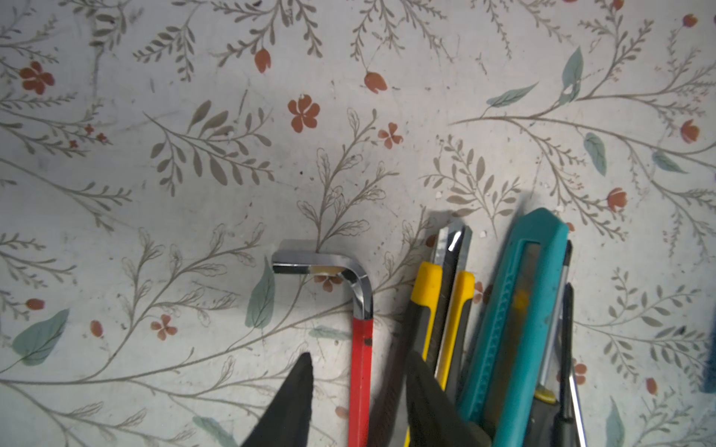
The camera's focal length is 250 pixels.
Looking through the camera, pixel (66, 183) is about 12 centimetres away.
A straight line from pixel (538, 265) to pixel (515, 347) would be 4 centimetres long.
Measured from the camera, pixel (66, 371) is 13 centimetres away.
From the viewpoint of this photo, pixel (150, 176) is 13 centimetres away.
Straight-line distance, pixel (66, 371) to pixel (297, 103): 17 centimetres.
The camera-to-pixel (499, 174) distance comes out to 13 centimetres.
